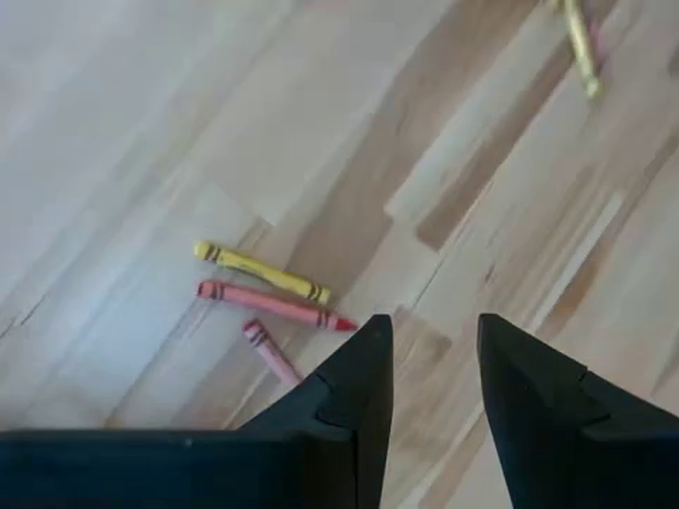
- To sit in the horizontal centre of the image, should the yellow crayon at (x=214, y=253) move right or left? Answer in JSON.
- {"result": "right"}
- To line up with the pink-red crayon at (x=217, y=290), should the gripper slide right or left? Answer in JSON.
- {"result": "left"}
